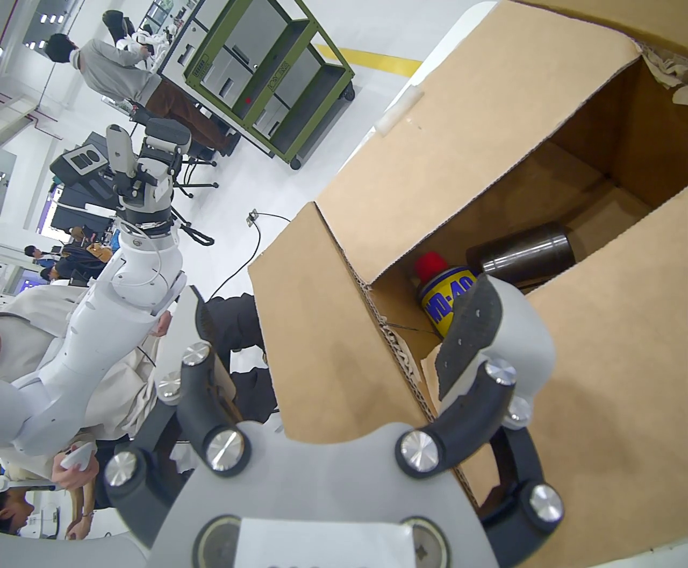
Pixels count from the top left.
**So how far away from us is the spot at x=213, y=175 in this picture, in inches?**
The depth is 101.4 inches.

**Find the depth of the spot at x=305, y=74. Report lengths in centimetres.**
Estimated at 154.1 centimetres.

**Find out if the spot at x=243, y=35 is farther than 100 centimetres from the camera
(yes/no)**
Yes

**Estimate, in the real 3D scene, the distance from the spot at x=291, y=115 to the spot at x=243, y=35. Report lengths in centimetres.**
It's about 46.2 centimetres.

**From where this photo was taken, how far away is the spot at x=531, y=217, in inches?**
About 10.8 inches.

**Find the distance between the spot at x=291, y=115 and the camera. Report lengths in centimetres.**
It's about 162.1 centimetres away.

